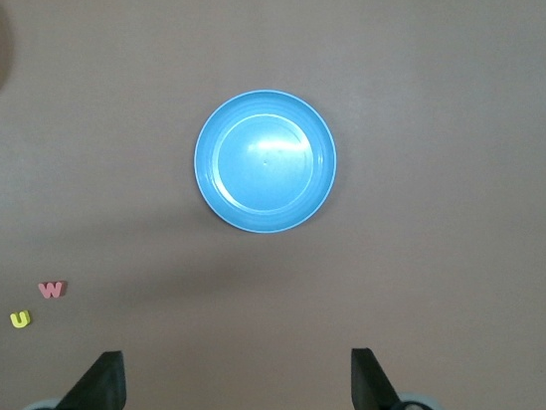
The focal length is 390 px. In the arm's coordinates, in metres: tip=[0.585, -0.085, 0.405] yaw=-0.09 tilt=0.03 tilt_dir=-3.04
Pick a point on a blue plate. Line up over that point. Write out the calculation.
Blue plate: at (266, 147)
Spot straight below the gripper: (263, 222)
Offset right in the image ≈ 0.005 m
Offset up in the image ≈ 0.106 m
Image right, in the arm's axes = (cos(yaw), sin(yaw)) = (cos(-0.09), sin(-0.09)) = (0.996, -0.090)
Image up, in the arm's axes = (-sin(yaw), cos(yaw)) = (0.090, 0.996)
Move = offset right × image right + offset up × image up = 0.005 × (0.996, -0.090) + 0.106 × (0.090, 0.996) = (0.015, 0.105) m
Goal = tip + move = (0.585, -0.085) + (0.015, 0.105) = (0.600, 0.020) m
Distance to move = √(0.015² + 0.105²) = 0.106 m
Lined up before moving (within 0.02 m)? 0.106 ≥ 0.02, so no
